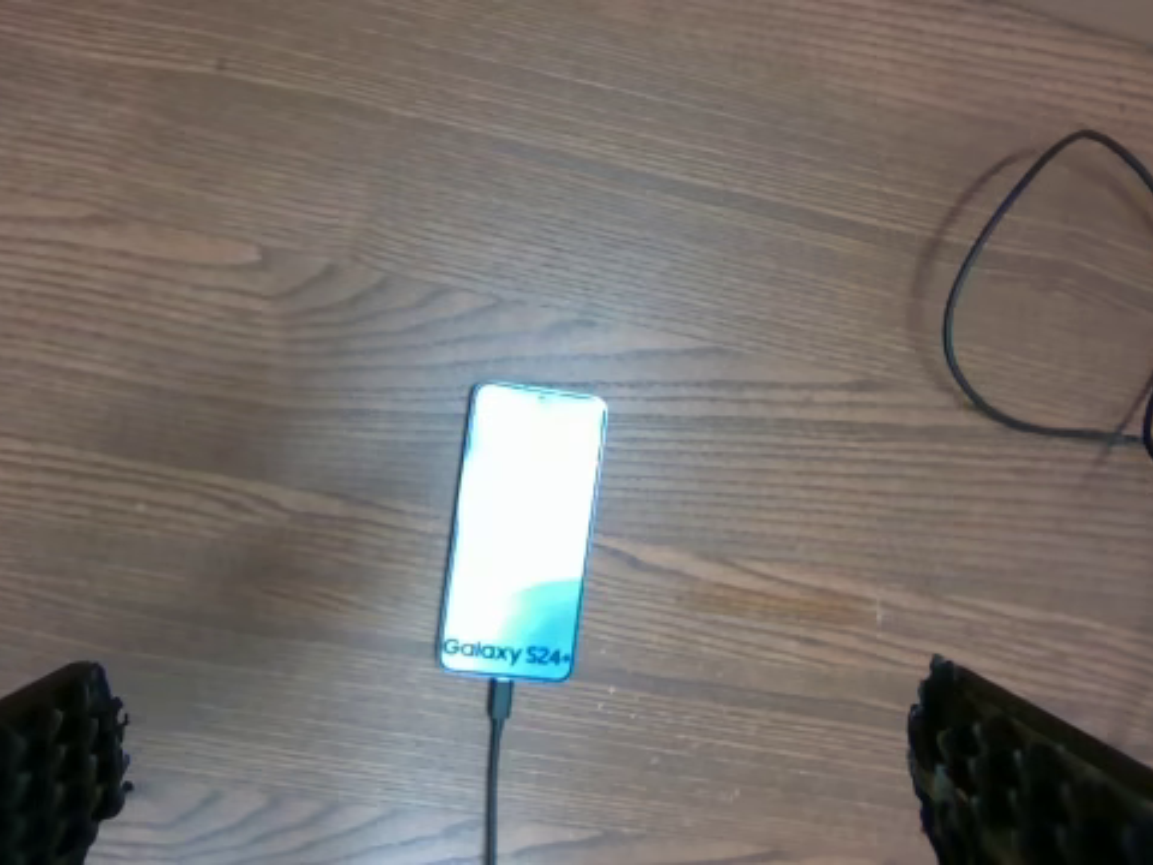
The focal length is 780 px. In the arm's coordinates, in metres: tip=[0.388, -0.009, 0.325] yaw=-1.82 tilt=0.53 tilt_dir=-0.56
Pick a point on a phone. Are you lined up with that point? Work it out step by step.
Phone: pixel (527, 500)
Spot straight below the gripper: (380, 522)
Error right in the image: about 0.078 m
Error up in the image: about 0.013 m
Image right, in the arm's axes = (cos(yaw), sin(yaw)) = (cos(-1.82), sin(-1.82)) = (-0.247, -0.969)
Image up, in the arm's axes = (-sin(yaw), cos(yaw)) = (0.969, -0.247)
Move = error right * image right + error up * image up = 0.078 * (-0.247, -0.969) + 0.013 * (0.969, -0.247) = (-0.007, -0.079) m
Goal = tip + move = (0.388, -0.009) + (-0.007, -0.079) = (0.381, -0.088) m
Length of the move = sqrt((-0.007)^2 + (-0.079)^2) = 0.079 m
Lined up (within 0.02 m)? 0.079 >= 0.02, so no
